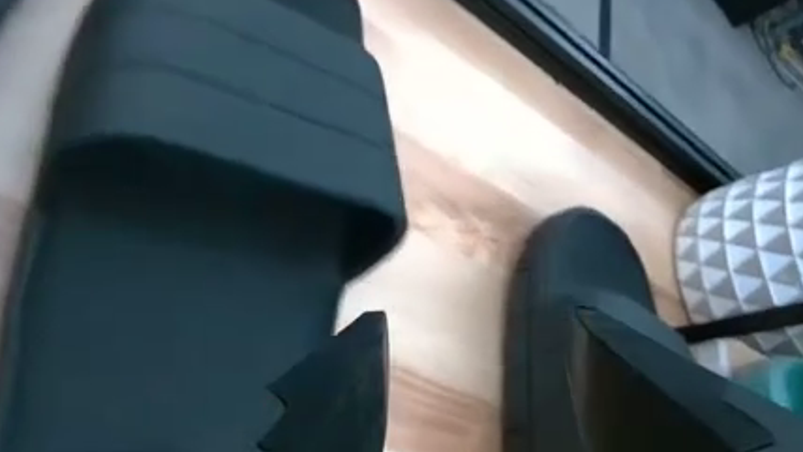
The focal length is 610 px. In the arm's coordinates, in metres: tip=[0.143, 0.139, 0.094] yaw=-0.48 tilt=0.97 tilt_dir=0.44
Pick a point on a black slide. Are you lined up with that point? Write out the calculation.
Black slide: pixel (194, 231)
Where the gripper would land if lowered vertically: (218, 387)
Gap right in the image ≈ -0.026 m
Gap up in the image ≈ 0.035 m
Image right, in the arm's axes = (cos(yaw), sin(yaw)) = (cos(-0.48), sin(-0.48)) = (0.887, -0.462)
Image up, in the arm's axes = (-sin(yaw), cos(yaw)) = (0.462, 0.887)
Move = gap right · image right + gap up · image up = -0.026 · (0.887, -0.462) + 0.035 · (0.462, 0.887) = (-0.007, 0.043) m
New position = tip + move = (0.143, 0.139) + (-0.007, 0.043) = (0.136, 0.182) m
Length of the move = √((-0.007)² + 0.043²) = 0.044 m
Lined up (within 0.02 m)? 0.044 ≥ 0.02, so no
